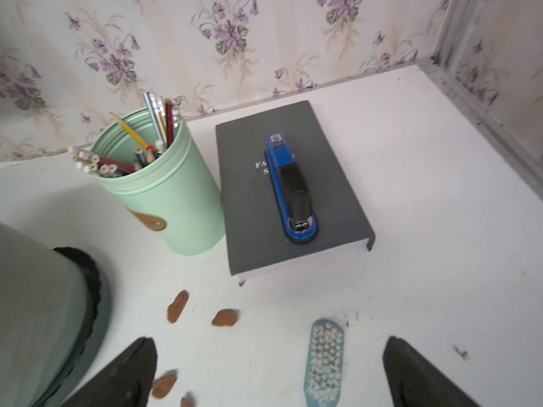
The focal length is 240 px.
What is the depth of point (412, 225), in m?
0.314
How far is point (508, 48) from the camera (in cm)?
39.9
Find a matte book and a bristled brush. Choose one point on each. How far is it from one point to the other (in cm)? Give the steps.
Matte book: pixel (243, 209), depth: about 32.0 cm
Bristled brush: pixel (325, 358), depth: about 25.2 cm
Difference across the image: about 17.2 cm
Depth difference = 32.0 - 25.2 = 6.8 cm
Distance = sqrt(difference across the image^2 + depth difference^2) = sqrt(17.2^2 + 6.8^2) = 18.5 cm
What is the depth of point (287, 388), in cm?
24.4
